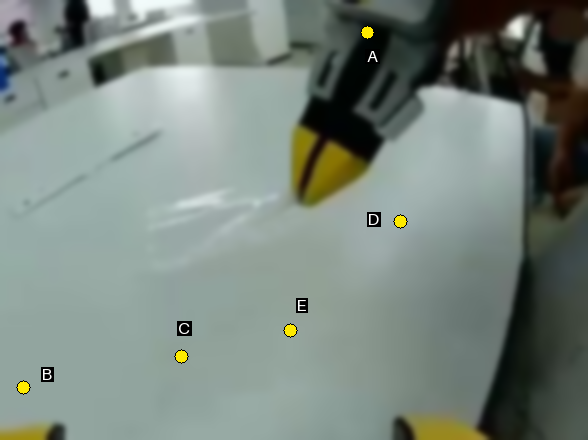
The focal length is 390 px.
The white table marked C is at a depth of 10 inches.
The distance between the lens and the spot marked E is 11 inches.
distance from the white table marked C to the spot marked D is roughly 10 inches
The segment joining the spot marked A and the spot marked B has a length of 14 inches.
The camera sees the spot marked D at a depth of 15 inches.
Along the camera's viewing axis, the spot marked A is 9 inches out.
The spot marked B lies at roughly 9 inches from the camera.
